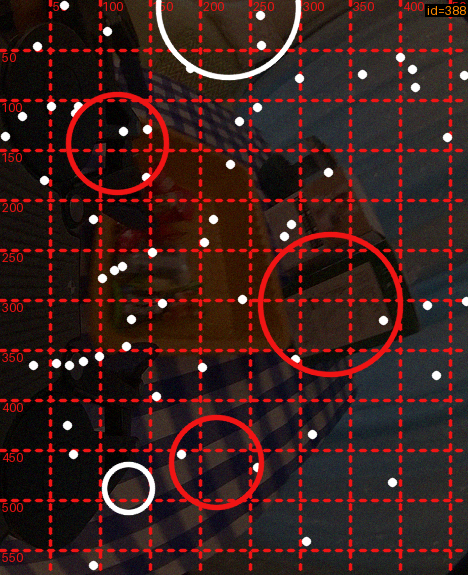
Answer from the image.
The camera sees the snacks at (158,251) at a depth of 274 mm.
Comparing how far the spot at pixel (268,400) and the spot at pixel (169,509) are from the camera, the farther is the spot at pixel (268,400).
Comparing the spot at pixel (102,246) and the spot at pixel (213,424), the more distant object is the spot at pixel (213,424).
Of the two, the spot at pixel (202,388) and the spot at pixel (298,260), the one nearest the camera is the spot at pixel (202,388).
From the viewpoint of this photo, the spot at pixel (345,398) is 486 mm away.
